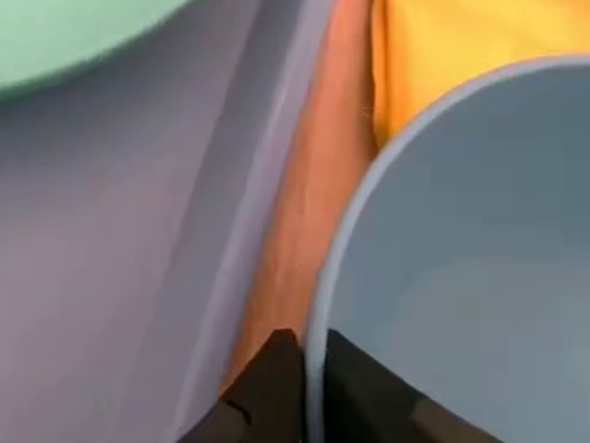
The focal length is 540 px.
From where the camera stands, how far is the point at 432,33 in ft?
0.663

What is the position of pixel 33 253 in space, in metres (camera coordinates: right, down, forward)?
(-0.071, 0.009, 0.139)

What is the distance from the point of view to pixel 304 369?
0.091 meters

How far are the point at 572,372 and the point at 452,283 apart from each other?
0.042 m

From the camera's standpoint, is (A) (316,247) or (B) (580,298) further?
(A) (316,247)

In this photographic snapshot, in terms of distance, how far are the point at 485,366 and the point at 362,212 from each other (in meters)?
0.065

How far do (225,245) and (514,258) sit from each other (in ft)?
0.248

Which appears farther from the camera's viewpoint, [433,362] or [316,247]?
[316,247]

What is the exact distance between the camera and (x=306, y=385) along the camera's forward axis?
0.293 feet

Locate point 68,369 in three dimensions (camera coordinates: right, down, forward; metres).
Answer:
(-0.060, 0.039, 0.134)

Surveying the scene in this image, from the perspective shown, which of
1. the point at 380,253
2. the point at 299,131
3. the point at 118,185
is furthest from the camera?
the point at 299,131

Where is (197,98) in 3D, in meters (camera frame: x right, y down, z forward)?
(-0.032, -0.039, 0.173)

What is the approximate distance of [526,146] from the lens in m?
0.133

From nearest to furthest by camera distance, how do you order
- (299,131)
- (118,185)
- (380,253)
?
(380,253)
(118,185)
(299,131)

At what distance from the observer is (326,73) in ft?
0.653

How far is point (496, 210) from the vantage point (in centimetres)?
14.0

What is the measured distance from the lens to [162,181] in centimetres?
16.0

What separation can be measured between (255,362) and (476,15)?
18.4 cm

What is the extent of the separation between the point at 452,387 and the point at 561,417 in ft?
0.104

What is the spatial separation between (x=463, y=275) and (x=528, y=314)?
22 millimetres

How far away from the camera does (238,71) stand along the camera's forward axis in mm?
178

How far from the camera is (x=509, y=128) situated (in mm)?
128

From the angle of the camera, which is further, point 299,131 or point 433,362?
point 299,131
